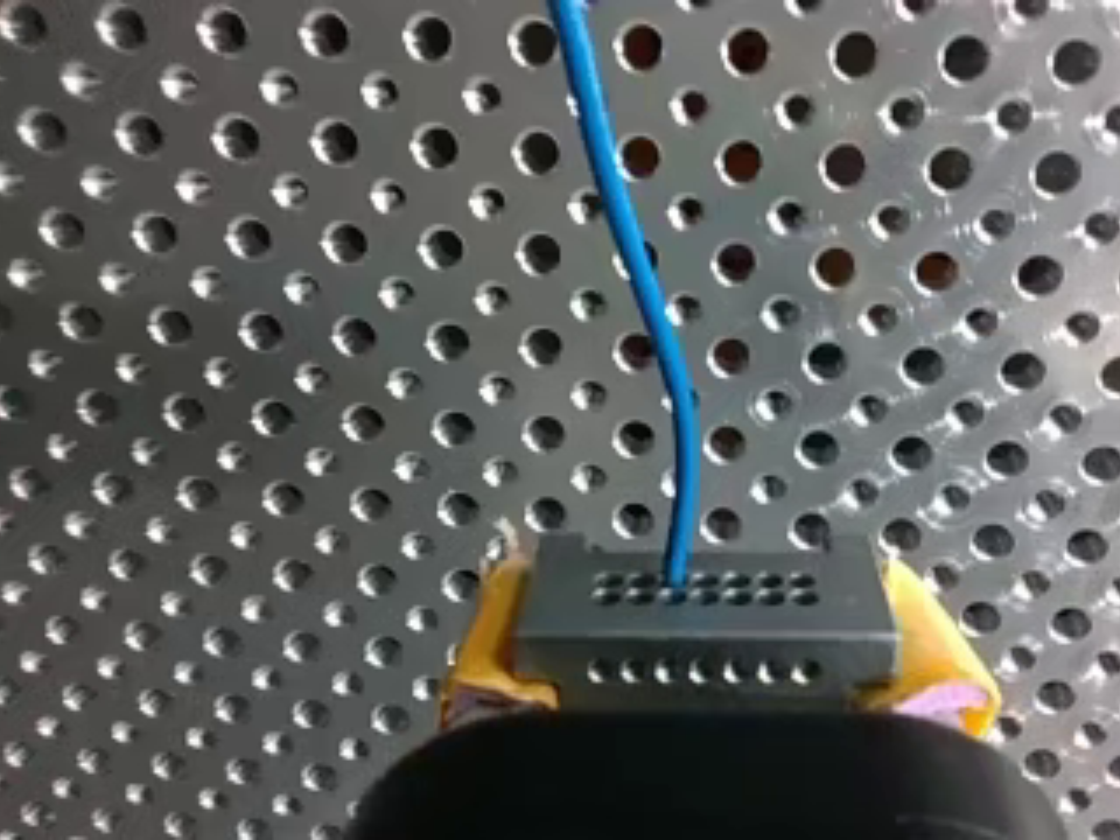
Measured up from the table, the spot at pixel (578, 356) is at 0.0 inches.
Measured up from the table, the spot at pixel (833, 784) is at 5.8 inches.
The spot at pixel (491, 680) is 4.7 inches above the table.
